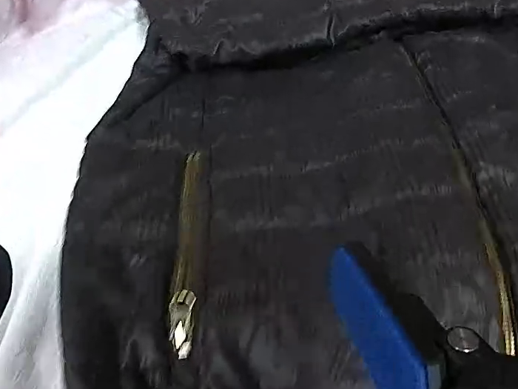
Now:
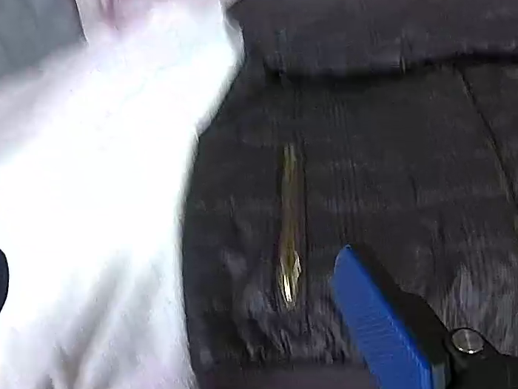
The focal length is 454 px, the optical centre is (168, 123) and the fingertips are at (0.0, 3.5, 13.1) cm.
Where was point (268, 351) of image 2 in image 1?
out of view
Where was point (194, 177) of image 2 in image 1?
[78, 195]
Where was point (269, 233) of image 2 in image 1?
[161, 265]
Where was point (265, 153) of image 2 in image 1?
[161, 161]
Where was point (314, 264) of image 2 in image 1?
[214, 304]
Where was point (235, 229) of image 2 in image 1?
[120, 261]
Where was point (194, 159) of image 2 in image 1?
[78, 174]
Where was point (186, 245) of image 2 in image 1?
[64, 282]
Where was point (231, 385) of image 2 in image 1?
out of view
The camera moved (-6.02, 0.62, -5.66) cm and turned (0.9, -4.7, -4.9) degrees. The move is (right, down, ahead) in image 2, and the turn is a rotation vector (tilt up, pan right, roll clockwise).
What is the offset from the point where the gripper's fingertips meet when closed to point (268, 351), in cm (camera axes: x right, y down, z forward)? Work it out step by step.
Match in image 1: out of view, so can't triangulate
Depth ≈ 24.0 cm
Right of the camera ≈ 5.9 cm
Down from the camera ≈ 13.5 cm
From the fingertips = (right, down, depth) - fingertips = (5.9, 13.5, 24.0) - (0.0, 3.5, 13.1) = (5.9, 10.0, 10.9) cm
Between the fingers? no
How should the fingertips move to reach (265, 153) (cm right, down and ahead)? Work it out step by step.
Match in image 1: (161, 161)
Lens distortion: small
Corrected for the turn = (161, 161) rotated by (-0.9, 4.7, 4.9) degrees = (195, 169)
Parallax in x = 195 - 265 = -70 px
Pixels from centre = 195 - 168 = 27 px
Depth = (focal length × move right - pixels from centre × move ahead) / parallax = (454 × (-6.02) - 27 × (-5.66)) / (-70) = (-2733.08 - (-152.82)) / (-70) = -2580.26 / (-70) = 36.9 cm
Right of the camera = (x - centre x) × depth / focal length = (265 - 168) × 36.9 / 454 = 7.9 cm
Down from the camera = (y - centre y) × depth / focal length = (153 - 123) × 36.9 / 454 = 2.4 cm
From the fingertips = (right, down, depth) - fingertips = (7.9, 2.4, 36.9) - (0.0, 3.5, 13.1) = (7.9, -1.1, 23.8) cm
Between the fingers? no
